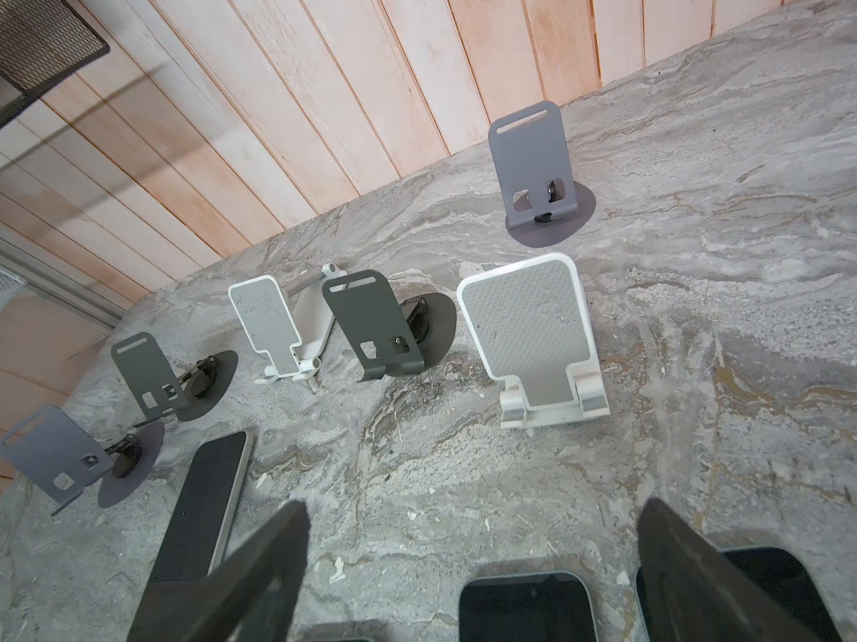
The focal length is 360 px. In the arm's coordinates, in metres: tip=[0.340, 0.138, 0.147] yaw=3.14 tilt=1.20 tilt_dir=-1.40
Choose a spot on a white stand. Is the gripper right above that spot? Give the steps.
White stand: at (531, 328)
Spot straight below the gripper: (569, 573)
Error right in the image ~ 0.009 m (measured in the arm's xy plane; from this camera angle, the point appears left of the landing spot)
Error up in the image ~ 0.103 m
Image right, in the arm's axes = (cos(yaw), sin(yaw)) = (cos(3.14), sin(3.14)) = (-1.000, 0.002)
Image up, in the arm's axes = (-sin(yaw), cos(yaw)) = (-0.002, -1.000)
Move = error right * image right + error up * image up = 0.009 * (-1.000, 0.002) + 0.103 * (-0.002, -1.000) = (-0.009, -0.103) m
New position = tip + move = (0.340, 0.138) + (-0.009, -0.103) = (0.331, 0.035) m
Distance to move = sqrt((-0.009)**2 + (-0.103)**2) = 0.103 m
Lined up (within 0.02 m)? 0.103 >= 0.02, so no
